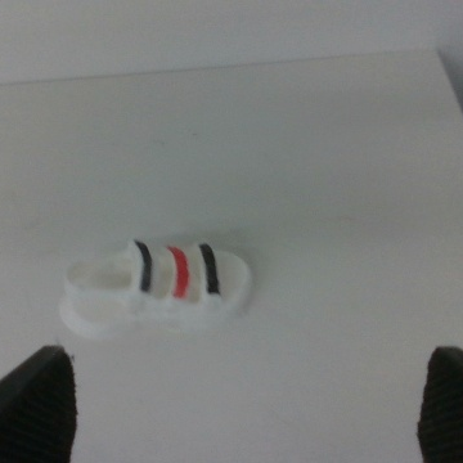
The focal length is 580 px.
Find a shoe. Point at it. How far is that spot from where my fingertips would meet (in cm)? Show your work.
Where the fingertips would meet: pixel (250, 385), depth ≈ 11.9 cm
Shoe: pixel (156, 290), depth ≈ 40.1 cm
Ahead = object depth − fingertip depth = 40.1 − 11.9 = 28.2 cm
Right of the fingertips ≈ -4.9 cm
Down from the fingertips ≈ 1.0 cm
Straight-line distance = √(ahead² + right² + down²) = √(28.2² + (-4.9)² + 1.0²) = 28.6 cm
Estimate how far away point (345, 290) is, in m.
0.43
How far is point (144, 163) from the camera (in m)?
0.52
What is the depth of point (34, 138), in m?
0.54
